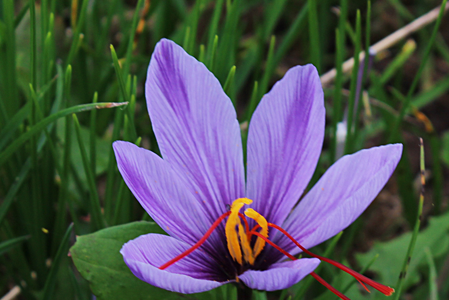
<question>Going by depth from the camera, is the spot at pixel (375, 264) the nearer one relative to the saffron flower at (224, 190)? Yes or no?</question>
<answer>no</answer>
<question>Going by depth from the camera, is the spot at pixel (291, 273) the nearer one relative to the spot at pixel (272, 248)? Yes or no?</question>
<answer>yes</answer>
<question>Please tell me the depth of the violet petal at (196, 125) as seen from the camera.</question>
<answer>0.155 m</answer>
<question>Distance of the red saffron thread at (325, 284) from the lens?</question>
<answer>0.142 m</answer>
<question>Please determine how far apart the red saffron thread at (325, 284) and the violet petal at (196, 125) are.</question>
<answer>0.038 m</answer>
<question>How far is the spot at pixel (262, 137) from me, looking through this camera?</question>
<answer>0.159 m</answer>
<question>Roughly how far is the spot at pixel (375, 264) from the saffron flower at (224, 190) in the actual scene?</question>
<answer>0.086 m</answer>
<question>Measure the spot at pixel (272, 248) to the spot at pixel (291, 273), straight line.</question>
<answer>0.024 m</answer>
